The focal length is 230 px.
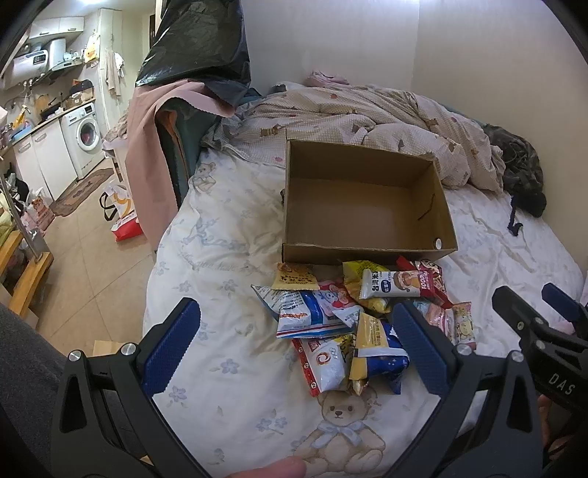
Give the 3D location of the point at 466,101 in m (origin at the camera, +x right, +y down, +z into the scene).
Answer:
(1.259, -0.984, 1.078)

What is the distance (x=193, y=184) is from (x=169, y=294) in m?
0.343

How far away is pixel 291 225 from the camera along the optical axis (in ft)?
1.328

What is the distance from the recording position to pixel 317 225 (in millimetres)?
407

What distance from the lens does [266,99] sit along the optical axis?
0.775 metres

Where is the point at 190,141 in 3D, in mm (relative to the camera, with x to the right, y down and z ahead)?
(-300, -270, 560)

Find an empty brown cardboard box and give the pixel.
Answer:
(368, 205)

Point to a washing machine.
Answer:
(86, 134)

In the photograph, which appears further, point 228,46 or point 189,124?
point 228,46

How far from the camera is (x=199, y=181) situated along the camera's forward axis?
55.7cm

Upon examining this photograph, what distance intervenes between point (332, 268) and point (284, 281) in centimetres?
10.6

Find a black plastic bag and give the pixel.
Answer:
(203,40)

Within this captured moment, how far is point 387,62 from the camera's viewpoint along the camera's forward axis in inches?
52.49

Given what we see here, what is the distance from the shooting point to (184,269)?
34.3 centimetres

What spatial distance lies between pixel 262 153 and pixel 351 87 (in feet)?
1.750

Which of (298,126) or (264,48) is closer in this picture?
(298,126)

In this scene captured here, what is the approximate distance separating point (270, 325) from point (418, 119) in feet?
2.693

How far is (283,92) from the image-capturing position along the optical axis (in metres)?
0.754

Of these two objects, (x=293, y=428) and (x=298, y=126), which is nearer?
(x=293, y=428)

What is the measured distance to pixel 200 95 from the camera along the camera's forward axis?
50.9 centimetres

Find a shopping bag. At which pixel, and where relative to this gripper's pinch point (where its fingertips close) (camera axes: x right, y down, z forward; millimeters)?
(123, 211), offset (-1008, -177, 909)
